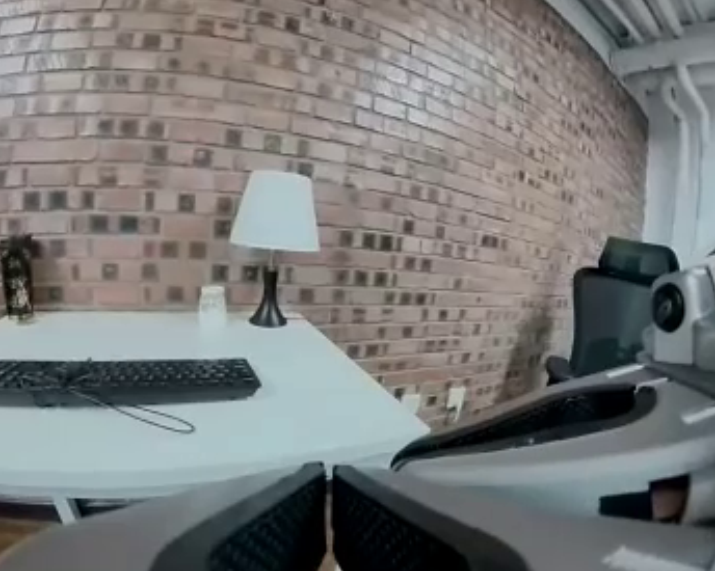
* **range delta the surface at (x=474, y=219) minus the surface at (x=129, y=158) (cm):** 54.3
* **measured depth of the surface at (x=196, y=59) (cm):** 67.4
* **camera distance the surface at (x=506, y=127) minus the surface at (x=152, y=302) (cm):** 47.2
* **estimated depth of the surface at (x=414, y=314) (cm):** 113.0
* **the surface at (x=454, y=250) range from camera (cm):** 116.6
* **the surface at (x=474, y=219) distance from the surface at (x=454, y=250) (cm):** 15.8
